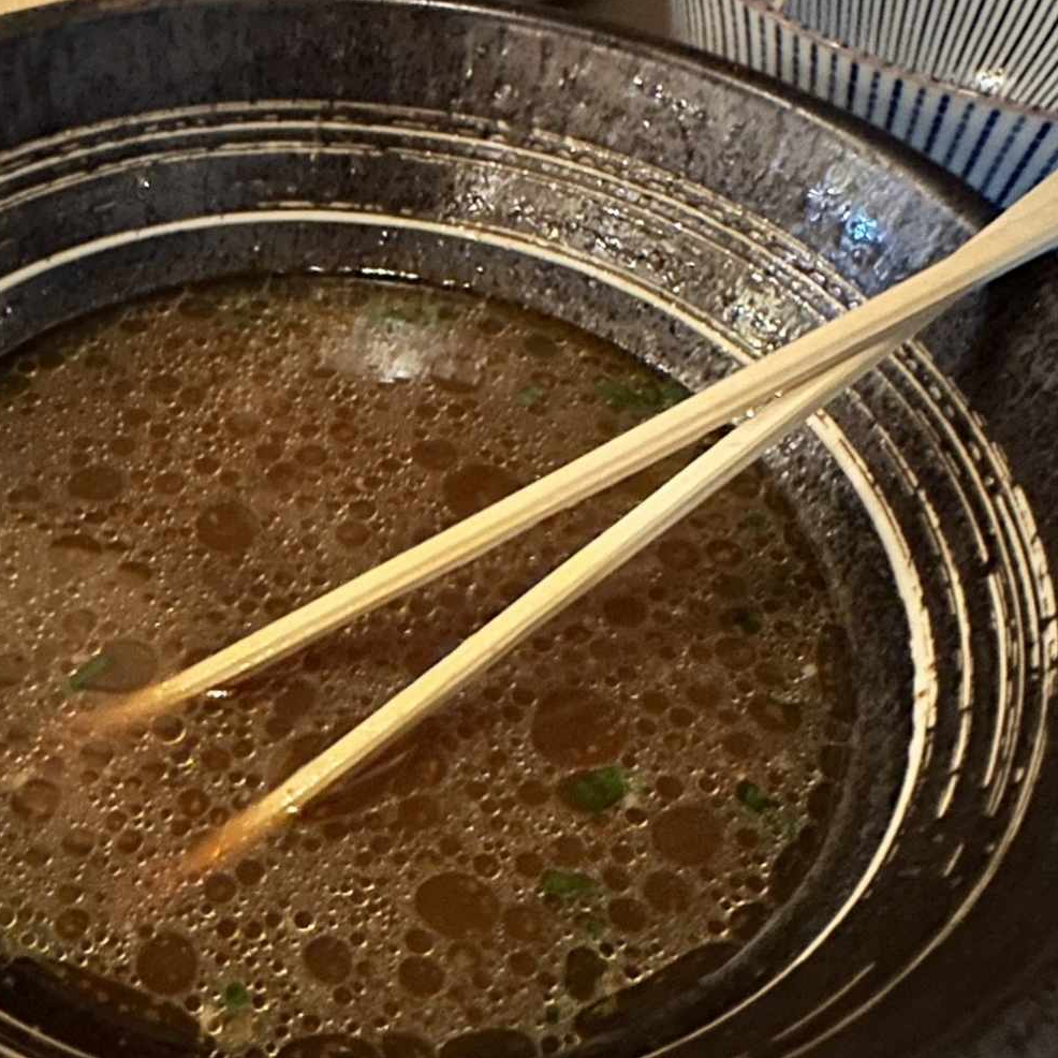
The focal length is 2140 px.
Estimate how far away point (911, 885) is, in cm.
27.9
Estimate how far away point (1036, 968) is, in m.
0.247
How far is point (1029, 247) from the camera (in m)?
0.298
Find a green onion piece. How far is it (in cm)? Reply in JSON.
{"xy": [641, 393], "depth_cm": 35.3}
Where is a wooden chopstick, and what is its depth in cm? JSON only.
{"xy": [539, 603], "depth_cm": 30.3}
